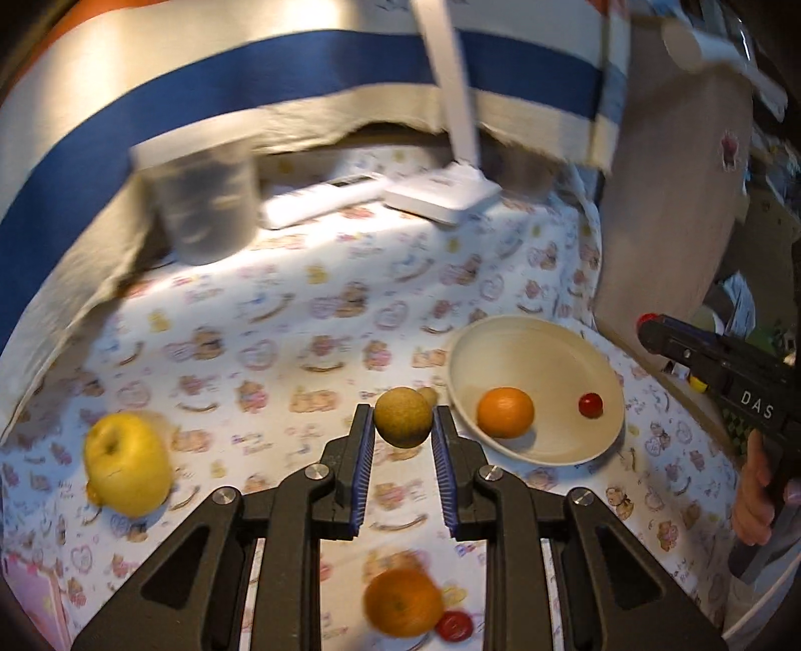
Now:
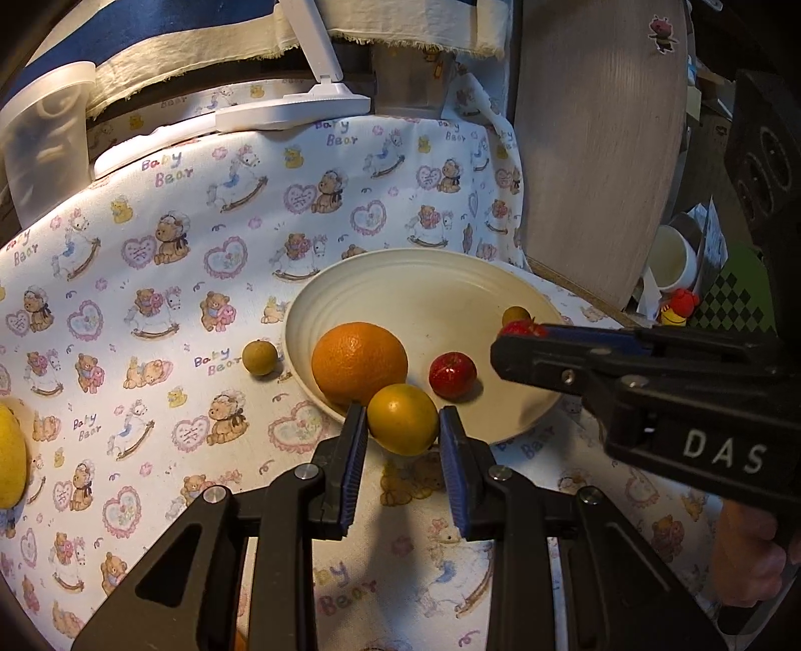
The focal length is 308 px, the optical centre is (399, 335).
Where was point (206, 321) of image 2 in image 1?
[367, 362]
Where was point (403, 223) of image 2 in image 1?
[514, 293]
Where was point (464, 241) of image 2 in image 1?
[553, 308]
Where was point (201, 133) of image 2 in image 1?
[363, 199]
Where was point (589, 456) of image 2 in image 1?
[625, 477]
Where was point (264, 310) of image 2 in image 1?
[413, 356]
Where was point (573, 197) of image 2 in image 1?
[638, 277]
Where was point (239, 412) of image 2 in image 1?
hidden
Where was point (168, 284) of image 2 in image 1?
[343, 332]
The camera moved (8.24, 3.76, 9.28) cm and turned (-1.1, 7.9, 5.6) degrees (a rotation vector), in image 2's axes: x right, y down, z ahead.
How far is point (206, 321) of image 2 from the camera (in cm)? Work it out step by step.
In image 1: (367, 362)
Lens distortion: too large to triangulate
Estimated depth ~ 21.2 cm
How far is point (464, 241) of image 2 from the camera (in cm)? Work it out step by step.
In image 1: (553, 308)
Lens distortion: too large to triangulate
Estimated depth ~ 31.4 cm
